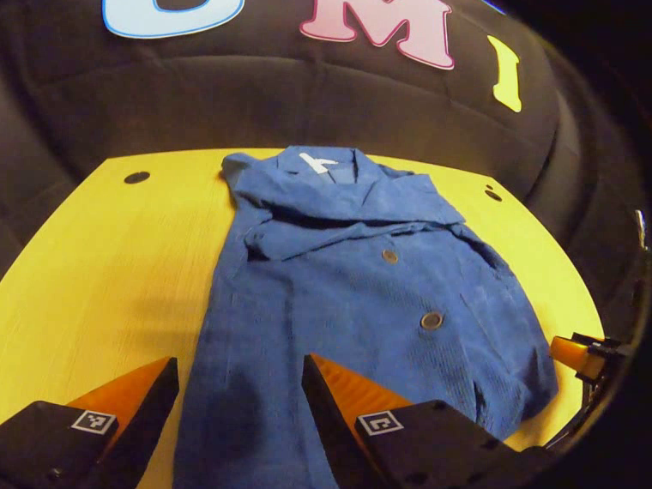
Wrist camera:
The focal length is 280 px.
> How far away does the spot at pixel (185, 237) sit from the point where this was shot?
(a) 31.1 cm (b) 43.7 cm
a
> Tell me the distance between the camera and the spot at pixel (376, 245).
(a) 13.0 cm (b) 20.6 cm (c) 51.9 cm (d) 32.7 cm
d
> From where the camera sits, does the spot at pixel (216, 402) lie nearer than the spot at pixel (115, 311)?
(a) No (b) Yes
b
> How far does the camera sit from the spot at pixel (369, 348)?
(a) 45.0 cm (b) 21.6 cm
b
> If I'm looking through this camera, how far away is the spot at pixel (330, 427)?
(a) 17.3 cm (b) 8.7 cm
b
